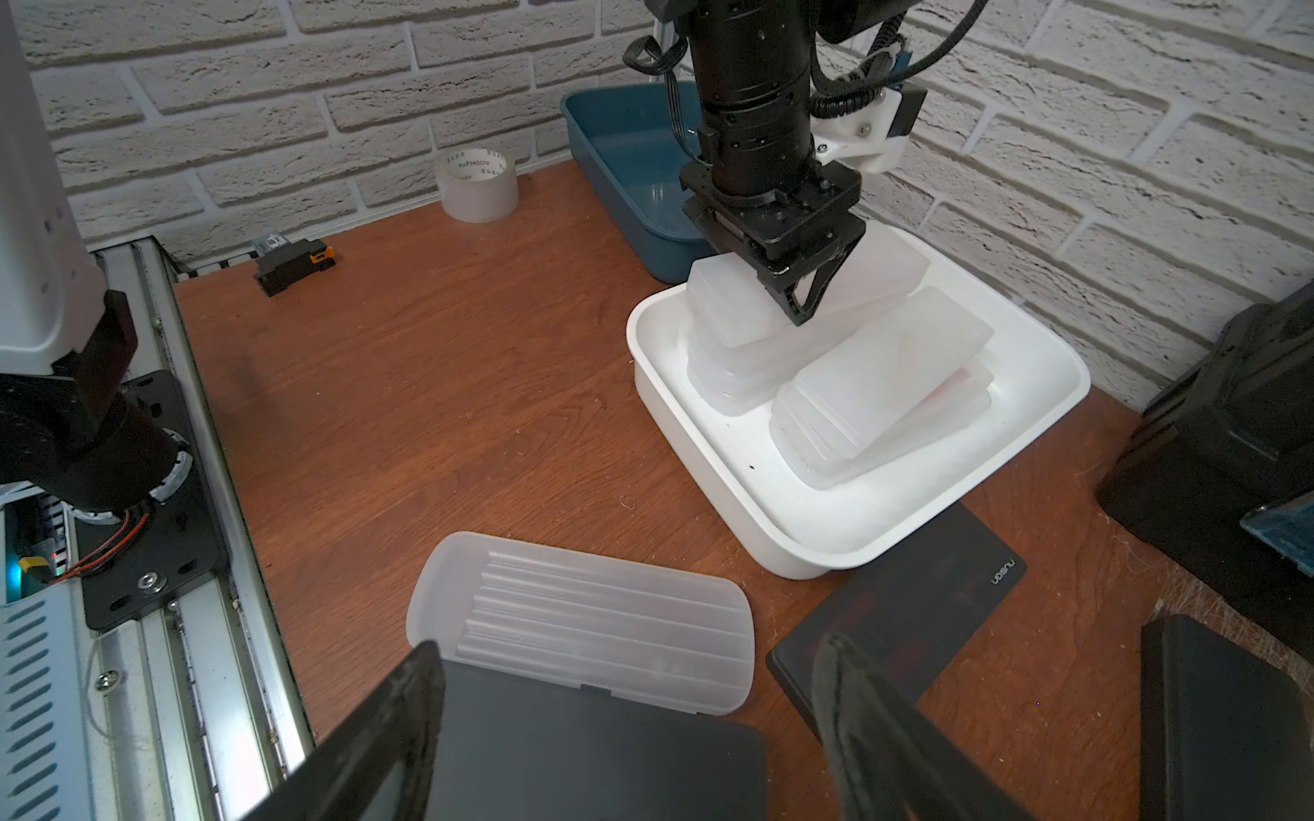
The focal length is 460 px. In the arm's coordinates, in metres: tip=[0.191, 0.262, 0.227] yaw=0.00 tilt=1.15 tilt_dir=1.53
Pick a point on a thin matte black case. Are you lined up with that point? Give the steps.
Thin matte black case: at (597, 752)
Going straight down, the gripper lands at: (600, 750)
Offset right in the picture ≈ -0.002 m
Offset up in the picture ≈ -0.001 m
Picture right, in the arm's axes = (cos(yaw), sin(yaw)) = (cos(0.00), sin(0.00)) = (1.000, 0.000)
Picture up, in the arm's axes = (-sin(yaw), cos(yaw)) = (0.000, 1.000)
Move = offset right × picture right + offset up × picture up = -0.002 × (1.000, 0.000) + (-0.001) × (0.000, 1.000) = (-0.002, -0.001) m
Goal = tip + move = (0.191, 0.262) + (-0.002, -0.001) = (0.189, 0.261) m
Length of the move = √((-0.002)² + (-0.001)²) = 0.002 m
Lined up (within 0.02 m)? 0.002 < 0.02, so yes
